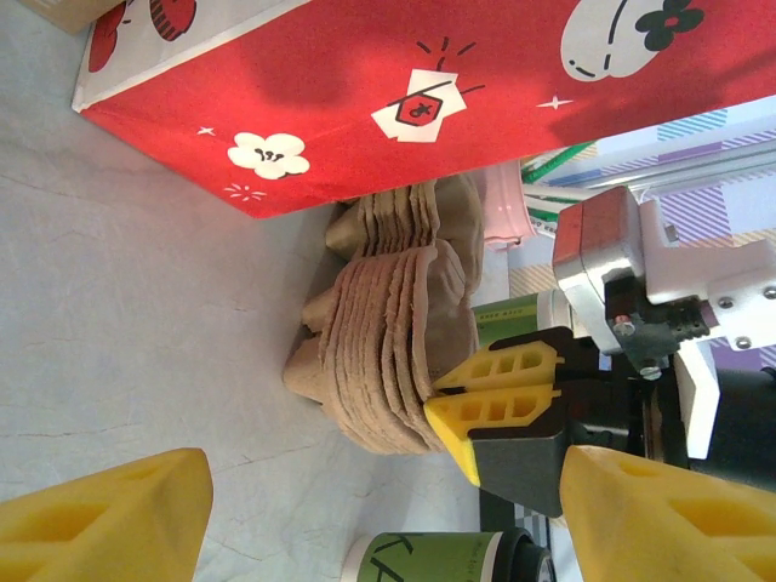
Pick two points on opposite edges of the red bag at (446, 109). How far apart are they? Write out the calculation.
True span: about 25.1 cm
Edges: (74, 109), (714, 109)
Span in pixels = 714 - 74 = 640 px
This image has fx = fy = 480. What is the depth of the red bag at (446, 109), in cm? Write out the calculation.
Distance = focal length * true span / span in pixels = 480 * 25.1 / 640 = 18.8 cm
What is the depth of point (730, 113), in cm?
68.4
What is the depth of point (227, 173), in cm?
22.9
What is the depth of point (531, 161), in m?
0.433
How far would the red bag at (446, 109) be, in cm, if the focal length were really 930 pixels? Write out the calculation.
Distance = focal length * true span / span in pixels = 930 * 25.1 / 640 = 36.5 cm
